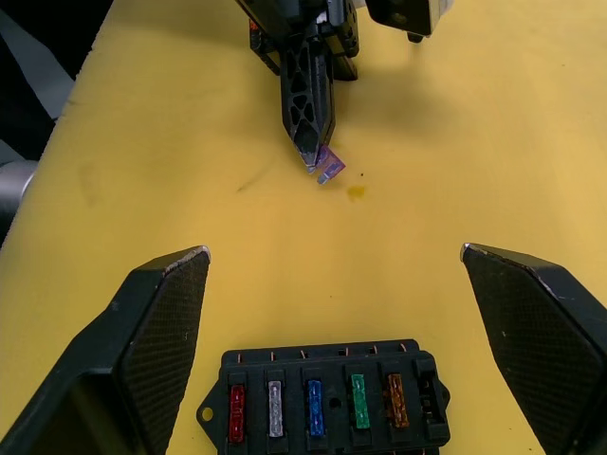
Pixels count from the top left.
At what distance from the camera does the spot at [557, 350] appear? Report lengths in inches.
About 2.6in
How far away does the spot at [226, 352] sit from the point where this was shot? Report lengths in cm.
About 16.9cm
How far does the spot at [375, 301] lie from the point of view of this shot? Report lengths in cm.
About 18.9cm
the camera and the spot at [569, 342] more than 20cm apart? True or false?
False
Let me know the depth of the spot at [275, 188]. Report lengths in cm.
About 21.3cm
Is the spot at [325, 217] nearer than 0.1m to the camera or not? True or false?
False
